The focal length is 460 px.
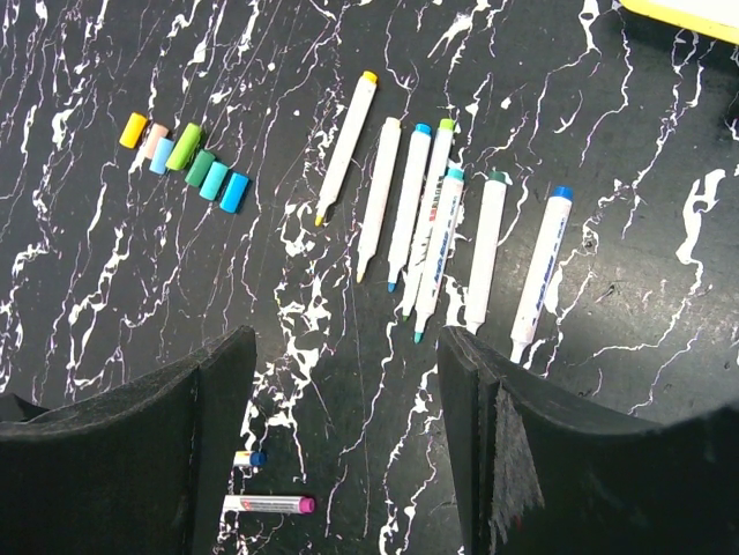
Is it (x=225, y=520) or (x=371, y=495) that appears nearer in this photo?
(x=371, y=495)

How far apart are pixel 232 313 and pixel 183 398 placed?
0.28 m

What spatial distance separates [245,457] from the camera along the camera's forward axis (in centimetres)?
33.5

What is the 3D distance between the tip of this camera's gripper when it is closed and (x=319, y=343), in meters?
0.18

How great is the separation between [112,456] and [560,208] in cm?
25.2

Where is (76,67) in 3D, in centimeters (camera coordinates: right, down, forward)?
(-29.6, -21.6, 45.3)

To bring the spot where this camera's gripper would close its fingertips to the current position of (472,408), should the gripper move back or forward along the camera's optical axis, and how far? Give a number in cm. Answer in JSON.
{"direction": "back", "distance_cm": 4.6}

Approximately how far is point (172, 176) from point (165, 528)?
36.6cm

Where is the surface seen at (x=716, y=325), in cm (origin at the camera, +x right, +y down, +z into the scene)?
(18.1, 2.3, 23.4)

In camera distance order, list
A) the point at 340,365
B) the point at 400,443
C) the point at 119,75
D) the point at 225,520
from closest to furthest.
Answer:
the point at 400,443, the point at 340,365, the point at 225,520, the point at 119,75

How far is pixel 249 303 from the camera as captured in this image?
13.86 inches

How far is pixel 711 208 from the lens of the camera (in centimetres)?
23.8

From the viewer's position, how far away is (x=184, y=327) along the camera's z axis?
0.38 metres

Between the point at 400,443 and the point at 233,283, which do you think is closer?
the point at 400,443

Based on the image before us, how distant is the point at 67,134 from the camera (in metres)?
0.45

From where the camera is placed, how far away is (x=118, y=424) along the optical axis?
0.07m

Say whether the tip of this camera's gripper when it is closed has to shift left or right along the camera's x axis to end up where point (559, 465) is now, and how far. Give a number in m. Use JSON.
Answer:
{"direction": "right", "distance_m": 0.033}

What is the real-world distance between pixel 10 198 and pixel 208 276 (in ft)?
0.96

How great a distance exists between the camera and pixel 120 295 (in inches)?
16.11

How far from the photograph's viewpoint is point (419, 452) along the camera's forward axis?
0.959 ft

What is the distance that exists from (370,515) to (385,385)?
8.8 cm

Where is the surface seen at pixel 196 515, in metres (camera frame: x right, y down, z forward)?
(-0.036, 0.049, 0.094)

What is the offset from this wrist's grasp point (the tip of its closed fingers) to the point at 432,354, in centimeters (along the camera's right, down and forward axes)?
(4.8, 3.0, 14.4)

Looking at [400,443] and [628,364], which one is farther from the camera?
[400,443]

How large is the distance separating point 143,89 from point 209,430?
41.2 centimetres

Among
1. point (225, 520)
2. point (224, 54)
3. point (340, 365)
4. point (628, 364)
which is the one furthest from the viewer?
point (224, 54)

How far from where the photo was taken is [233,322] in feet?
1.17
